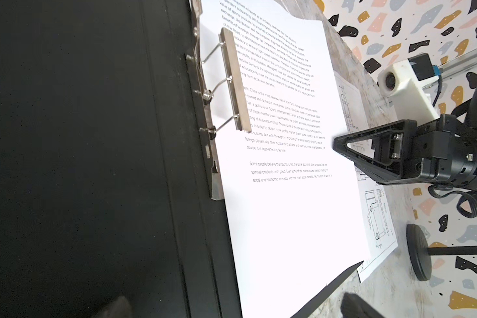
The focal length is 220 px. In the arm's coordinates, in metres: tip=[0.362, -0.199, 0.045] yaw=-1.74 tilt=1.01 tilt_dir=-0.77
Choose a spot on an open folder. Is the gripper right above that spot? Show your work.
Open folder: pixel (63, 150)
Going straight down, the gripper lands at: (193, 302)
Offset right in the image ≈ -0.067 m
Offset up in the image ≈ 0.062 m
Image right, in the arm's axes = (cos(yaw), sin(yaw)) = (cos(-1.74), sin(-1.74)) = (-0.168, -0.986)
Image up, in the arm's axes = (-sin(yaw), cos(yaw)) = (0.986, -0.168)
Move = offset right × image right + offset up × image up = -0.067 × (-0.168, -0.986) + 0.062 × (0.986, -0.168) = (0.072, 0.056) m
Target = tip + move = (0.362, -0.199) + (0.072, 0.056) = (0.434, -0.143) m
Length of the move = √(0.072² + 0.056²) = 0.091 m
Lined up (within 0.02 m)? 0.091 ≥ 0.02, so no
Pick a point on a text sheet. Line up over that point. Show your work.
Text sheet: pixel (291, 217)
Going straight down, the gripper lands at: (193, 302)
Offset right in the image ≈ 0.098 m
Offset up in the image ≈ 0.053 m
Image right, in the arm's axes = (cos(yaw), sin(yaw)) = (cos(-1.74), sin(-1.74)) = (-0.168, -0.986)
Image up, in the arm's axes = (-sin(yaw), cos(yaw)) = (0.986, -0.168)
Move = offset right × image right + offset up × image up = 0.098 × (-0.168, -0.986) + 0.053 × (0.986, -0.168) = (0.036, -0.106) m
Target = tip + move = (0.362, -0.199) + (0.036, -0.106) = (0.398, -0.305) m
Length of the move = √(0.036² + (-0.106)²) = 0.112 m
Lined up before moving (within 0.02 m)? 0.112 ≥ 0.02, so no
